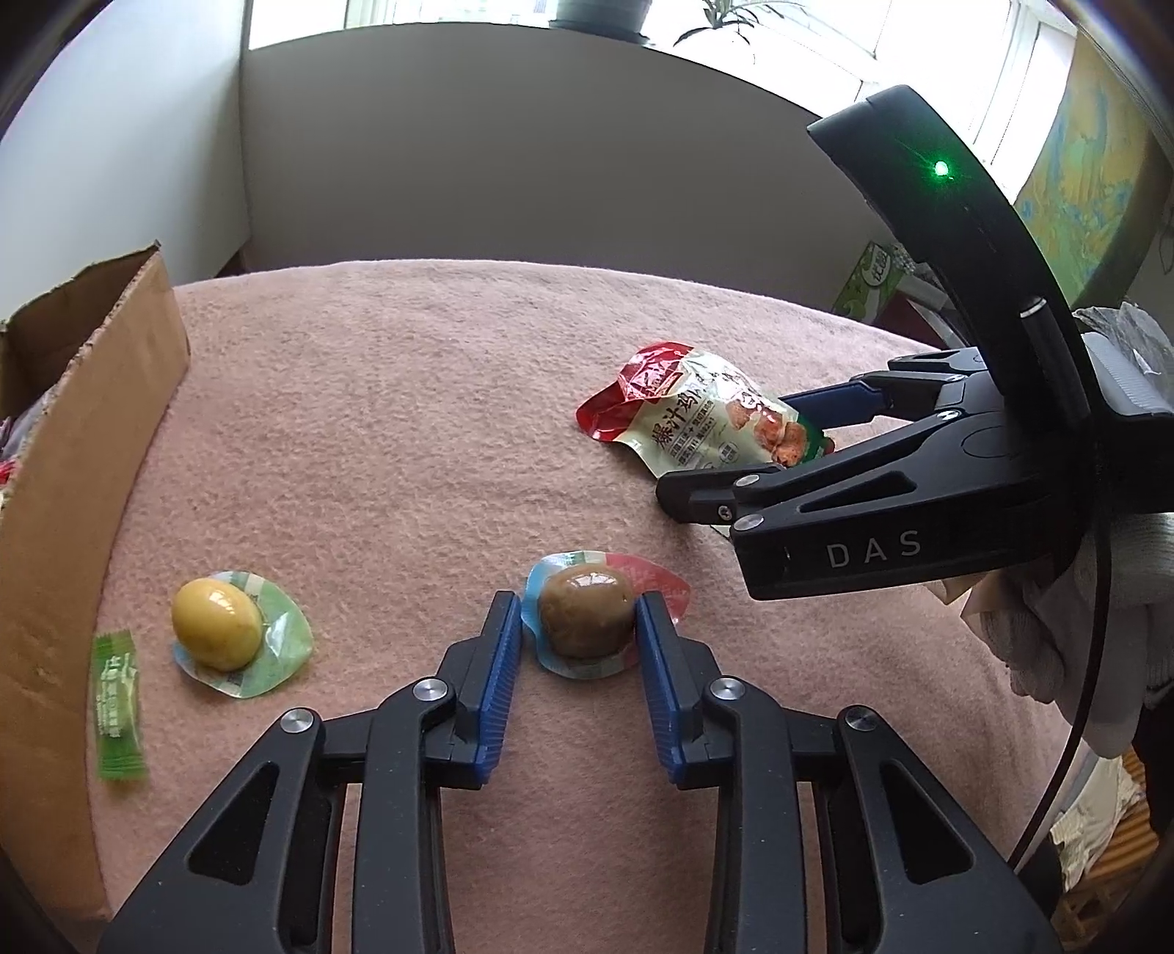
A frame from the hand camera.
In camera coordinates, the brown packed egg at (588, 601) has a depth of 11.0 centimeters.
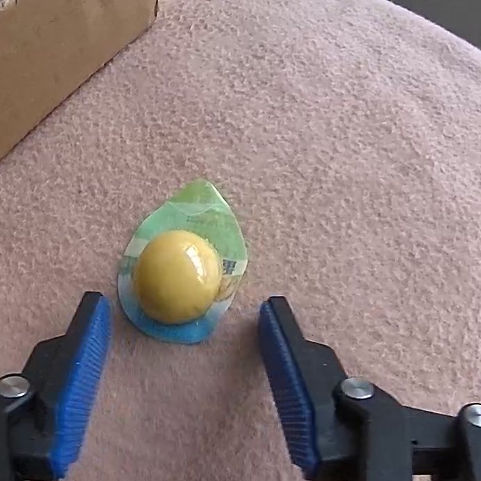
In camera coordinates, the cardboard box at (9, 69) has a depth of 13.9 centimeters.
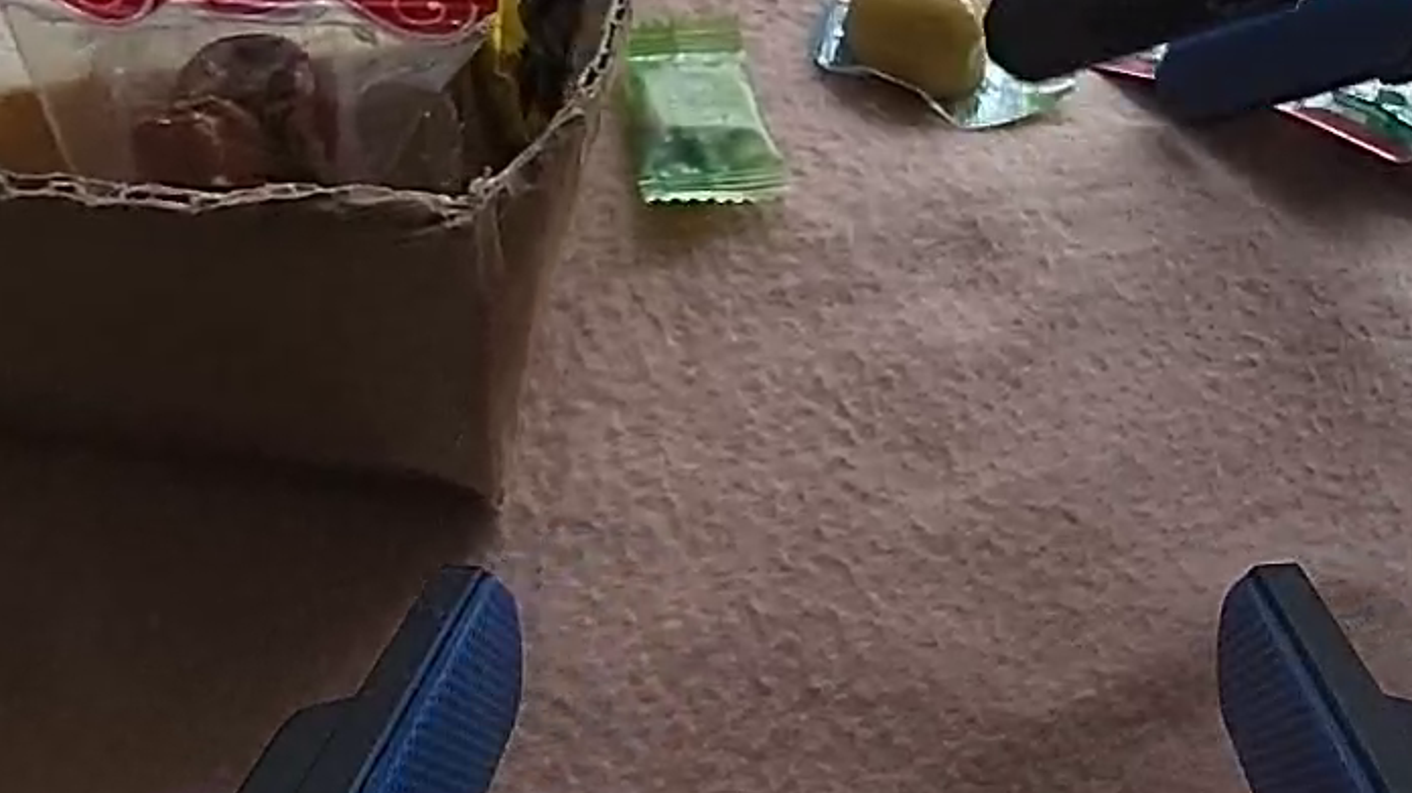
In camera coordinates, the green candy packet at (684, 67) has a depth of 22.0 centimeters.
